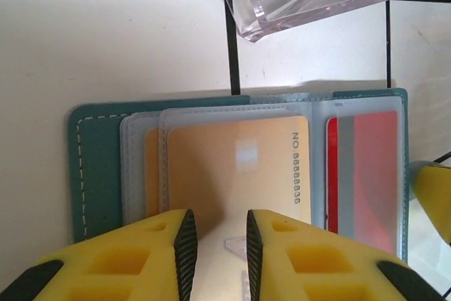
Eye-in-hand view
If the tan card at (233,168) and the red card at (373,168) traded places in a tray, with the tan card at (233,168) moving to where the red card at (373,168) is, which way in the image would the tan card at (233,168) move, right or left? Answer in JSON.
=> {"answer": "right"}
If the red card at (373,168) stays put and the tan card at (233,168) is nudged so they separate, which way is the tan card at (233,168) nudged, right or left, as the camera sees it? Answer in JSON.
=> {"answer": "left"}
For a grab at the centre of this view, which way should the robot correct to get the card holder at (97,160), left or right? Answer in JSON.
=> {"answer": "left"}
